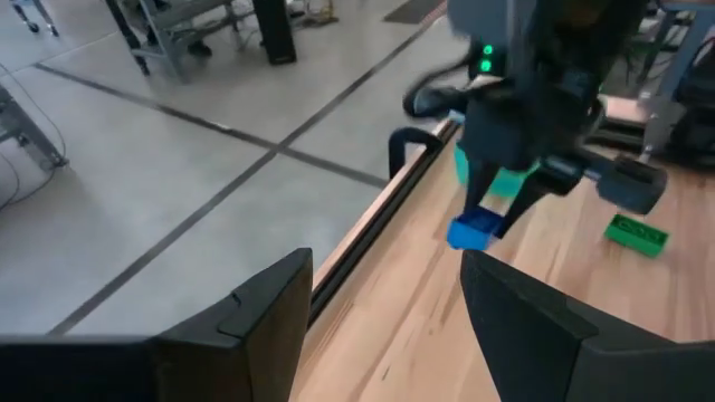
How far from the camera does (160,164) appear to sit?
2294 millimetres

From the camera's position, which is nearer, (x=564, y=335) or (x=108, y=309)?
(x=564, y=335)

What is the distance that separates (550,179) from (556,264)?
0.228m

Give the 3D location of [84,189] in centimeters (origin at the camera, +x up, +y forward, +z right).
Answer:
(9.1, 217.9, -167.8)

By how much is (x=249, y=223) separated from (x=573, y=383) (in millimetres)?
1861

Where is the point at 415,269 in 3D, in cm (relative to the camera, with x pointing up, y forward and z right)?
(-9.0, 49.6, 7.5)

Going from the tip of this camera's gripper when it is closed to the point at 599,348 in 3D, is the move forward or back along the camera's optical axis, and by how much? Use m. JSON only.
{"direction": "back", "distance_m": 0.054}

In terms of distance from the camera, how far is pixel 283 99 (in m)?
2.770

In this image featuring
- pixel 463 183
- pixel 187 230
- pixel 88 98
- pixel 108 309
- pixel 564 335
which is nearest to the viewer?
pixel 564 335

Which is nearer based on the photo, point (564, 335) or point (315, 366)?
point (564, 335)

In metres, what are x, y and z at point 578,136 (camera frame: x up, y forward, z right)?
(0.051, 0.269, 0.164)

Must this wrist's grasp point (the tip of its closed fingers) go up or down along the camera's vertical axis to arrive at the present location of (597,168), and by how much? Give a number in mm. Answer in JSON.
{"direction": "up", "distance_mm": 47}

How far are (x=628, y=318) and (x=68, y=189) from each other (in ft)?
9.048

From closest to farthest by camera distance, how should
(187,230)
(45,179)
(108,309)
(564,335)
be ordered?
(564,335) → (108,309) → (187,230) → (45,179)

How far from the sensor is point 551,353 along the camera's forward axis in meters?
0.066

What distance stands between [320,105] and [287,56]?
0.961m

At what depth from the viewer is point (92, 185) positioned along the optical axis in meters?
2.200

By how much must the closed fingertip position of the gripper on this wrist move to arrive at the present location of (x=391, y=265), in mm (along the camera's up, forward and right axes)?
(-66, 397, 34)

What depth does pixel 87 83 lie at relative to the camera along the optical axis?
3408 mm

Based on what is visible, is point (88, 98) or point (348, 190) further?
point (88, 98)

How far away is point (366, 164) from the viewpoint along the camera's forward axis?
2066mm

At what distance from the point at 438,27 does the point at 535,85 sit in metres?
3.671

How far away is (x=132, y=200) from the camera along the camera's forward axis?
2058mm

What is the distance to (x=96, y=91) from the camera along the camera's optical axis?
126.89 inches

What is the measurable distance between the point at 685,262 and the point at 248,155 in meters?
2.161

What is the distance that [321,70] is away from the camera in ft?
10.073

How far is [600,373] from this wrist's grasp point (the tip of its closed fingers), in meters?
0.061
